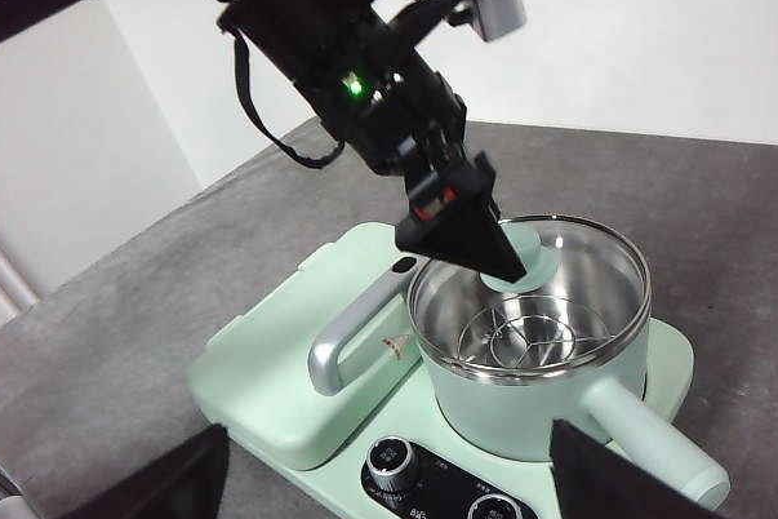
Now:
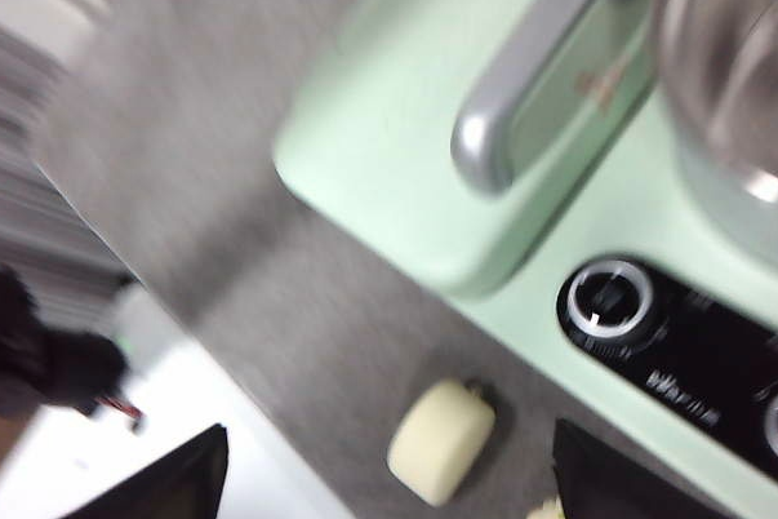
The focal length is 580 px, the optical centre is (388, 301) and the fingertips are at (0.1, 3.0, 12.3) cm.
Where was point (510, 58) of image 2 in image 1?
[347, 318]
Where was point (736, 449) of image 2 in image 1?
out of view
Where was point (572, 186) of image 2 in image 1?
[377, 403]
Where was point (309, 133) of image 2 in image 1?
[218, 361]
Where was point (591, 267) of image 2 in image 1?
[382, 438]
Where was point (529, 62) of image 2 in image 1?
[356, 321]
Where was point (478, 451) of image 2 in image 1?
out of view
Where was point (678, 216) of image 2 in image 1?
[435, 419]
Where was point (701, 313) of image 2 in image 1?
[443, 470]
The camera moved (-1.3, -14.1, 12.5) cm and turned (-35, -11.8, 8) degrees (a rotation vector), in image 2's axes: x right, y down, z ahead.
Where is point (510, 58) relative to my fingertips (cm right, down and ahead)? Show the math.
In image 1: (347, 318)
Lens distortion: small
With the camera's turn undone = (347, 318) rotated by (35, 11.8, -8) degrees = (449, -84)
Parallax in y = -84 - 58 = -142 px
Pixels from centre = -84 - 301 = -385 px
Depth = (focal length × move down - pixels from centre × move ahead) / parallax = (580 × (-14.1) - (-385) × 12.5) / (-142) = (-8178 - (-4812.5)) / (-142) = -3365.5 / (-142) = 23.7 cm
Right of the camera = (x - centre x) × depth / focal length = (510 - 388) × 23.7 / 580 = 5.0 cm
Down from the camera = (y - centre y) × depth / focal length = (58 - 301) × 23.7 / 580 = -9.9 cm
Offset = (right, down, depth) - fingertips = (5.0, -9.9, 23.7) - (0.1, 3.0, 12.3) = (4.9, -12.9, 11.4) cm
Between the fingers? no
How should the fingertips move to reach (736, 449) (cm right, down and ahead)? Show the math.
In image 1: out of view, so can't triangulate
Estimated depth ≈ 22.1 cm
Right of the camera ≈ 13.1 cm
Down from the camera ≈ 5.6 cm
Offset = (right, down, depth) - fingertips = (13.1, 5.6, 22.1) - (0.1, 3.0, 12.3) = (13.0, 2.6, 9.8) cm
Between the fingers? no
